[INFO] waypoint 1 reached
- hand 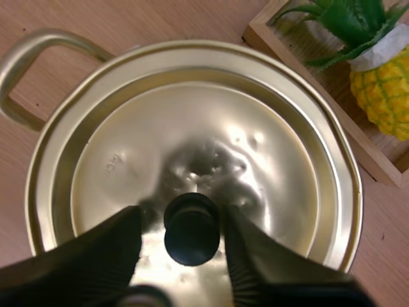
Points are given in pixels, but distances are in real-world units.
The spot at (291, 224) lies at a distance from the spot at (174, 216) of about three inches.
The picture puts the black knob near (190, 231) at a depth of four inches.
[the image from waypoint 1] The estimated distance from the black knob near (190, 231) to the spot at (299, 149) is three inches.
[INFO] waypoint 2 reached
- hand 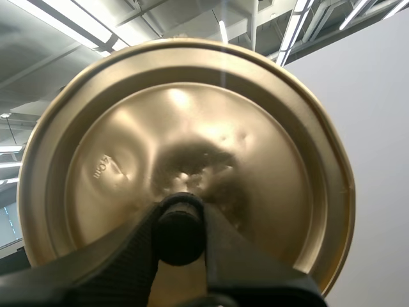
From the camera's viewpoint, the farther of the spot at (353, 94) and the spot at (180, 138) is the spot at (353, 94).
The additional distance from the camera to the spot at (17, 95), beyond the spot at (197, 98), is one hundred thirty-one inches.
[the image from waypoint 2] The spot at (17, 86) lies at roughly one hundred twenty-nine inches from the camera.
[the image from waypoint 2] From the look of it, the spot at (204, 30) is one hundred thirty-nine inches from the camera.
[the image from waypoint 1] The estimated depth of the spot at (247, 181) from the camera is five inches.
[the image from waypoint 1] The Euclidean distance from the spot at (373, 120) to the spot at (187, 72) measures five inches.
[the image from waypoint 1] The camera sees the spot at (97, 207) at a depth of five inches.
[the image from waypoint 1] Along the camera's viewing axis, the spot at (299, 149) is five inches out.
